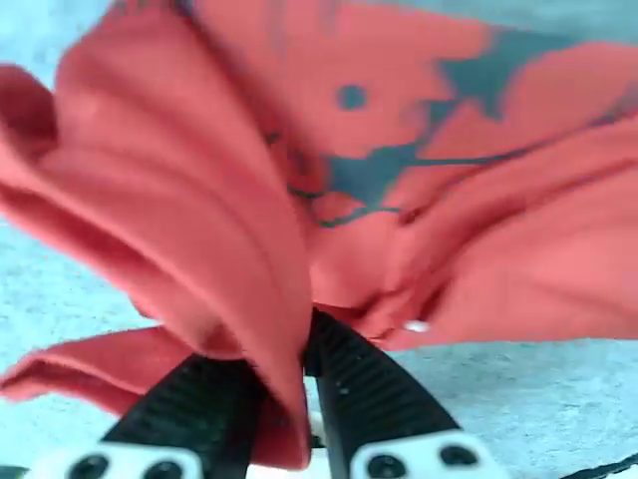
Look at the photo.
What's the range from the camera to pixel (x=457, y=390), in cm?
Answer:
Approximately 24.9 centimeters.
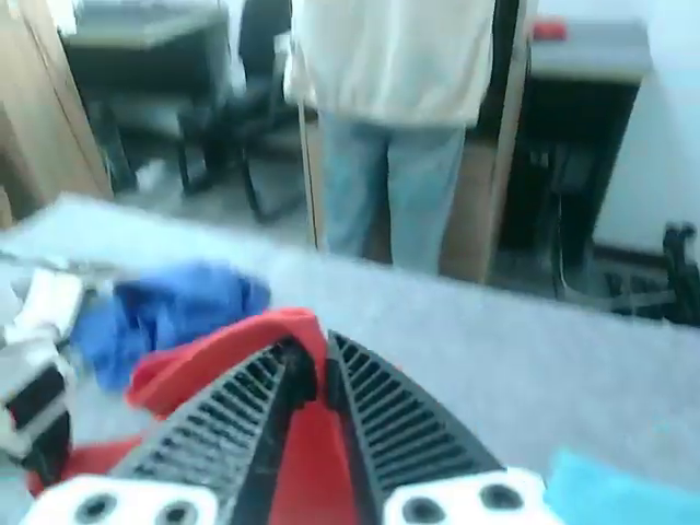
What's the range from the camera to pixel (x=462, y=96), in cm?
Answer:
Approximately 91.0 centimeters.
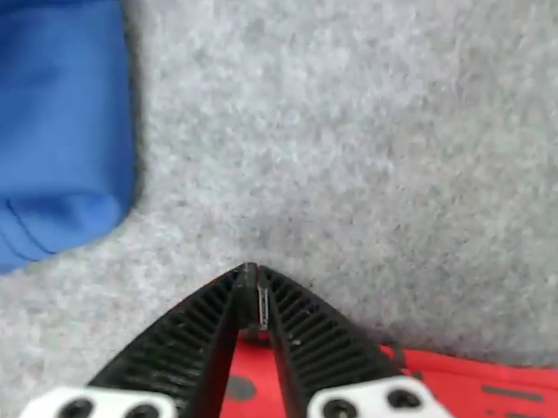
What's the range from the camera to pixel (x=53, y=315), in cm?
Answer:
Approximately 12.6 centimeters.
